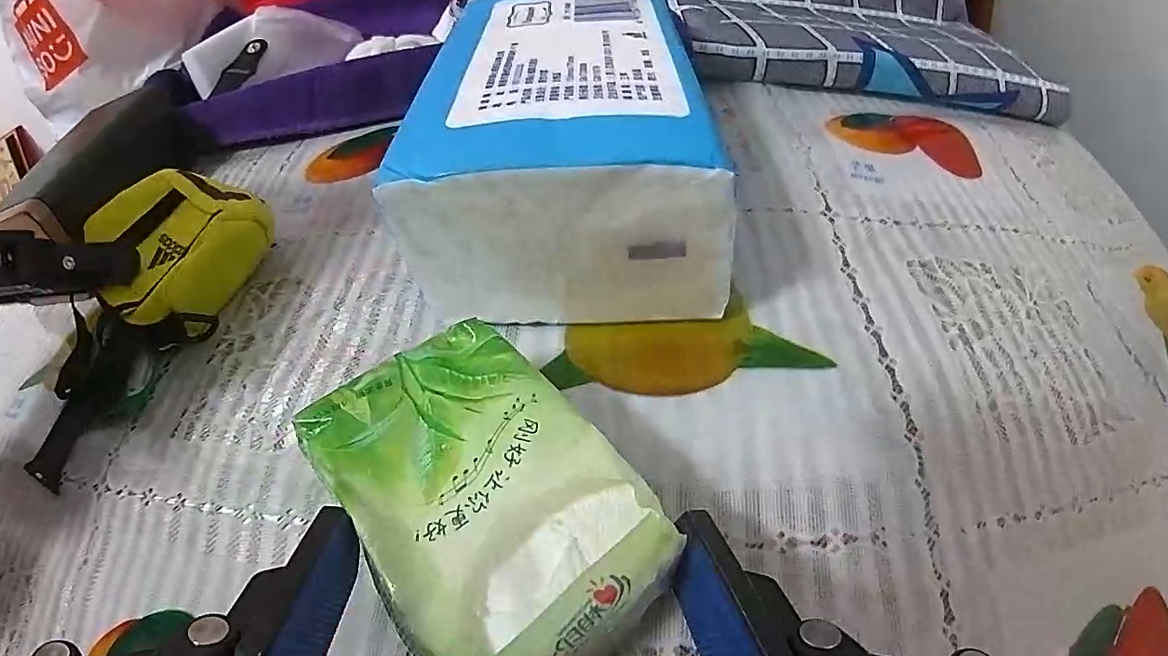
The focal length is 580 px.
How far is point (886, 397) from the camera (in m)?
0.13
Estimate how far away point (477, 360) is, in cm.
13.0
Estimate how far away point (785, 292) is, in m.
0.16
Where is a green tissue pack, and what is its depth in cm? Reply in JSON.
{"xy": [516, 542], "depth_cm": 10.2}
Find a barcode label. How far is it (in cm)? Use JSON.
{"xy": [588, 8], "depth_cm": 18.8}
